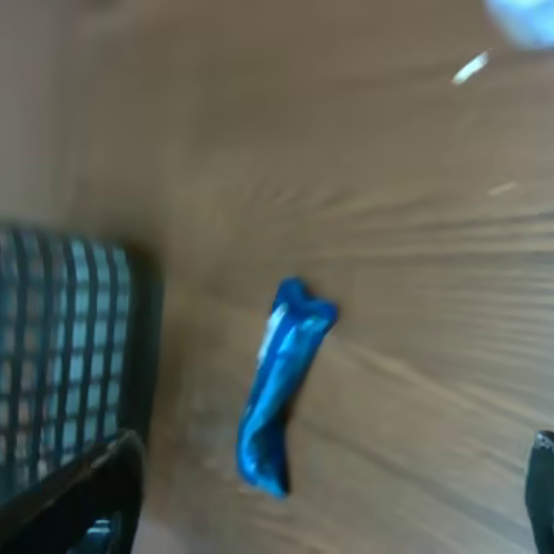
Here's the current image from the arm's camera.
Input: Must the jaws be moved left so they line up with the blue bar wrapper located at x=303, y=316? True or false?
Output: True
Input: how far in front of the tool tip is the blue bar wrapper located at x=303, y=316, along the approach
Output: 27.2 cm
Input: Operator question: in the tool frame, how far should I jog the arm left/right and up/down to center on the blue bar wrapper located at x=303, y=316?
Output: 2.5 cm to the left, 12.1 cm down
